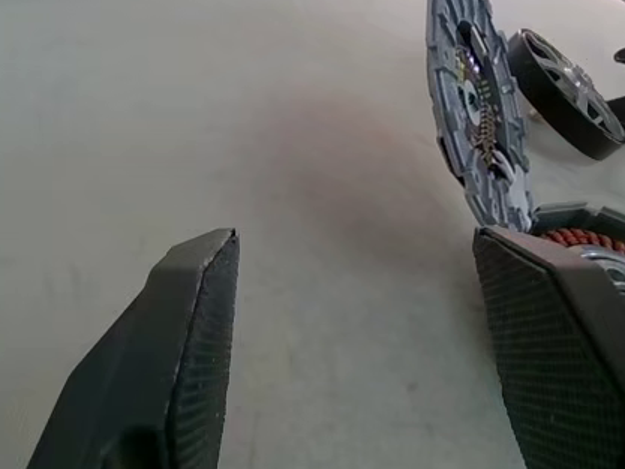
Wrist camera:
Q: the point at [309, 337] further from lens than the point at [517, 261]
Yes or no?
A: Yes
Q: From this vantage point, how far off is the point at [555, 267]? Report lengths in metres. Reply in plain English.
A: 0.078 m, roughly.
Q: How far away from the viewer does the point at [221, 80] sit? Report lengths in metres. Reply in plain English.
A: 0.246 m from the camera.
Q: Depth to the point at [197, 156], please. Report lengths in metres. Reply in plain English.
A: 0.207 m or so.
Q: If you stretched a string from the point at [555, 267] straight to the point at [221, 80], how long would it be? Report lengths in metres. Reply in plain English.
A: ~0.195 m
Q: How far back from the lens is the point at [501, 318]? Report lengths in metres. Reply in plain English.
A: It's about 0.095 m away.
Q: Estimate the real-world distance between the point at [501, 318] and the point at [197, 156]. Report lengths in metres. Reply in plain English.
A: 0.139 m or so.
